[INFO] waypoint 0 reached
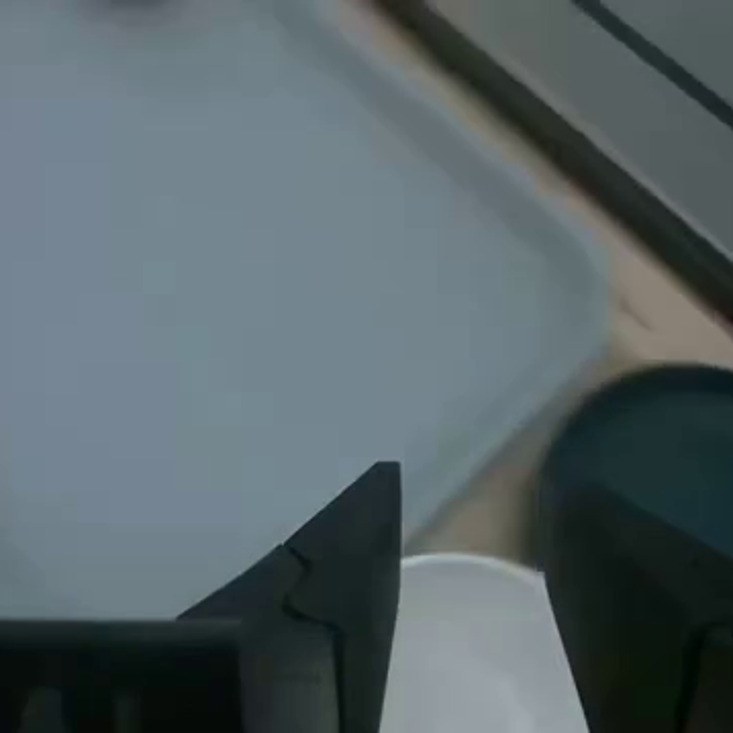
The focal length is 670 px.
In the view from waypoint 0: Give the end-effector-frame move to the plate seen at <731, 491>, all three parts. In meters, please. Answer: Right: 0.149m; down: 0.114m; forward: 0.188m.
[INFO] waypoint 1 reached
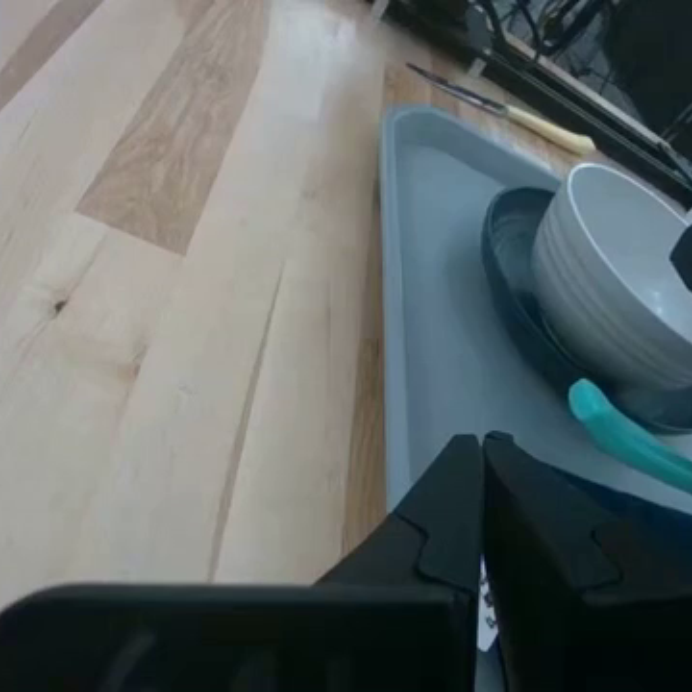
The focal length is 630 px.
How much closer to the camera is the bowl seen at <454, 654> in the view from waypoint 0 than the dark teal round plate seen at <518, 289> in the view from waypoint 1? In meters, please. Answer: 0.084m.
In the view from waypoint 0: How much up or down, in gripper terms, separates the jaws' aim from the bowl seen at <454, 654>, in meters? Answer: Down: 0.163m.
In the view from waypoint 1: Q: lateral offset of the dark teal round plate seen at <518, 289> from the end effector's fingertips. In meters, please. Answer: Right: 0.048m.
